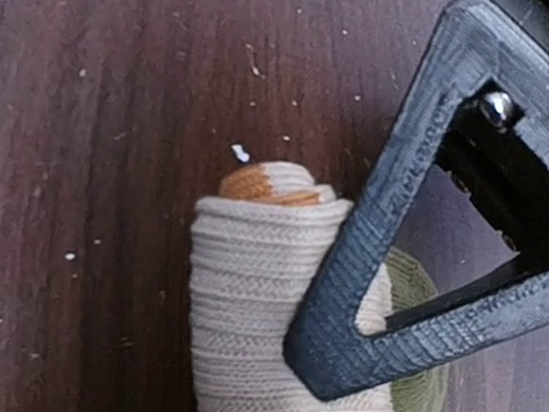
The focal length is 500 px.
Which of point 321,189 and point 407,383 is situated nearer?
point 321,189

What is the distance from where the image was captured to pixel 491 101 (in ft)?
0.269

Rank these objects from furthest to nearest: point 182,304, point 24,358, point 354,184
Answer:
1. point 354,184
2. point 182,304
3. point 24,358

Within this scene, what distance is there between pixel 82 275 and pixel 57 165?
23 mm

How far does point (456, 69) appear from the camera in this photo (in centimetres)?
8.3

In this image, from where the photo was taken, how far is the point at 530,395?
0.611 feet

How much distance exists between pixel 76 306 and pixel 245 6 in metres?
0.089

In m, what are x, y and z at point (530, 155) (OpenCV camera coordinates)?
(0.047, -0.010, 0.082)

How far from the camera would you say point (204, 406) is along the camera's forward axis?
9.3 cm

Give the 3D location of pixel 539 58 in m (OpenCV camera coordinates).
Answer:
(0.046, -0.026, 0.075)

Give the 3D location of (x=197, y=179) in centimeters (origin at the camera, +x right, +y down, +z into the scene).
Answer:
(-1.8, -0.6, 11.2)

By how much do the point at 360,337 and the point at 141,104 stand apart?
6.8 cm

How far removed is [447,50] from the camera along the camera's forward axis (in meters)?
0.083

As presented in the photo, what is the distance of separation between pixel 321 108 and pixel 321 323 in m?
0.069

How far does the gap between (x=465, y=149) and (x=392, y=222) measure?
36mm

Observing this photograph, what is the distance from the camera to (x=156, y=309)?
0.332 feet

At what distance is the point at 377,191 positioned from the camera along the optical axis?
88 mm

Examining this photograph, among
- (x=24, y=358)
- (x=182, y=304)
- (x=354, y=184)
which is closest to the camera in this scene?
(x=24, y=358)

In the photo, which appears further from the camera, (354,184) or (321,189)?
(354,184)

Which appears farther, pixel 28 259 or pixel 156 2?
pixel 156 2

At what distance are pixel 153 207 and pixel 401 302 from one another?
0.079 metres

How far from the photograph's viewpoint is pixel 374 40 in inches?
6.22

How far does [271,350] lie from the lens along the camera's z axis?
90 mm
